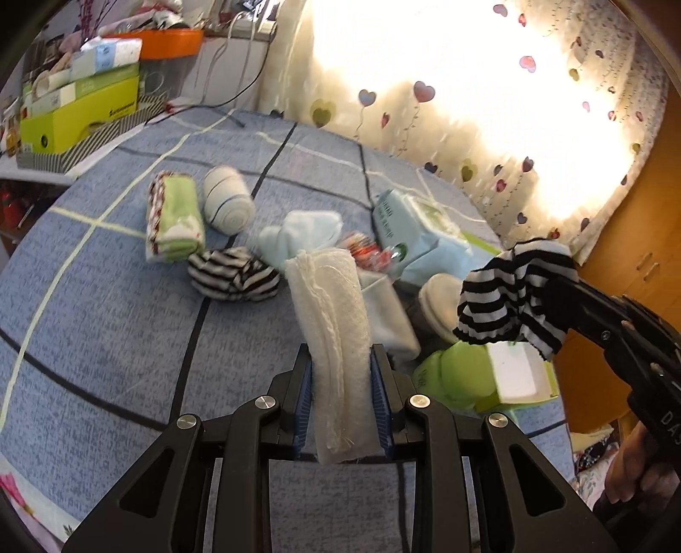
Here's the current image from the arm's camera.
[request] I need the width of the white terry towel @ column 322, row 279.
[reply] about 2.6 centimetres
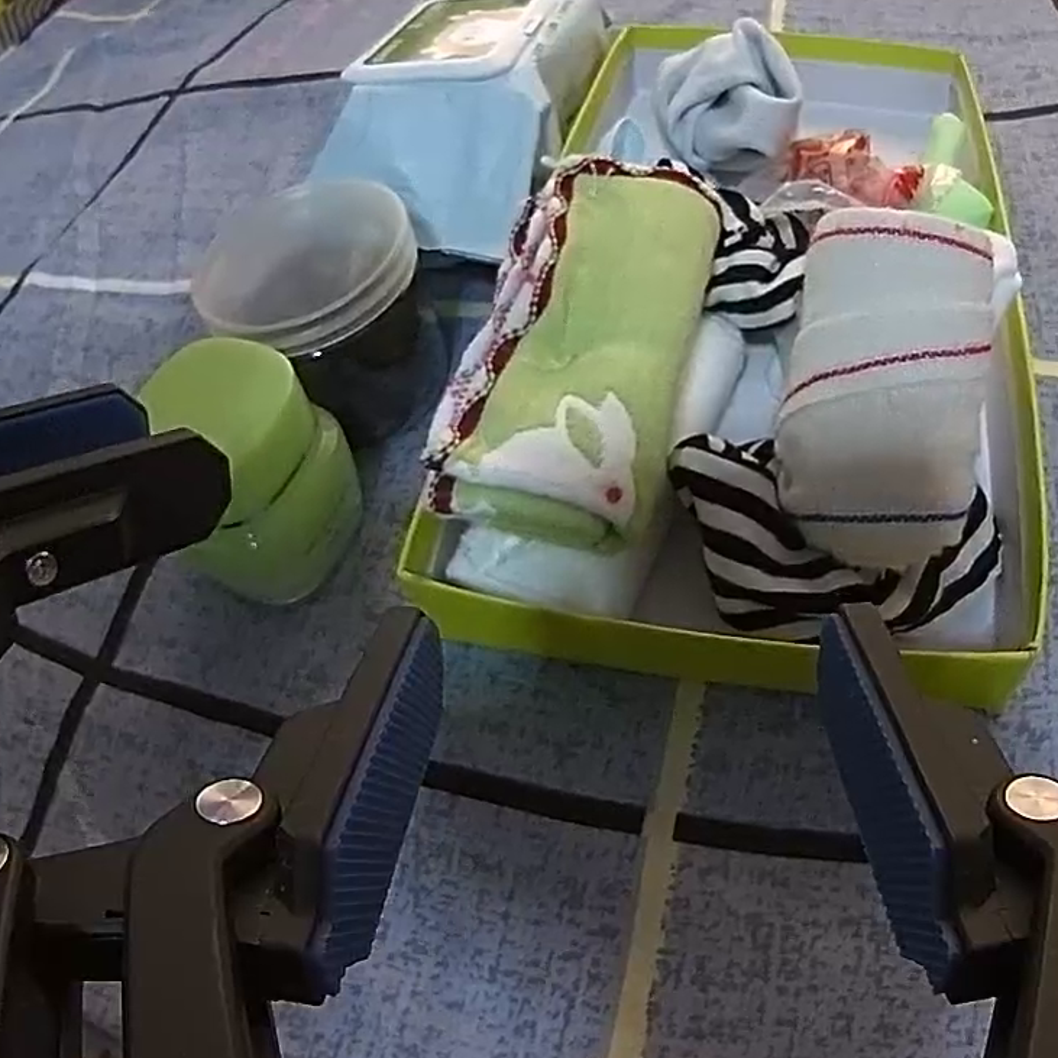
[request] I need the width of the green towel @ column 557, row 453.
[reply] about 5.0 centimetres
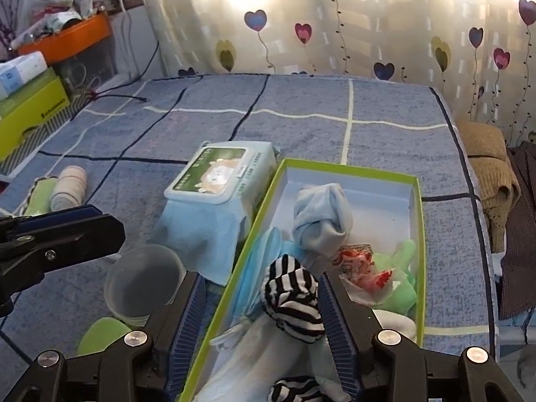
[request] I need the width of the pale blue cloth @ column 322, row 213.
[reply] about 5.2 centimetres
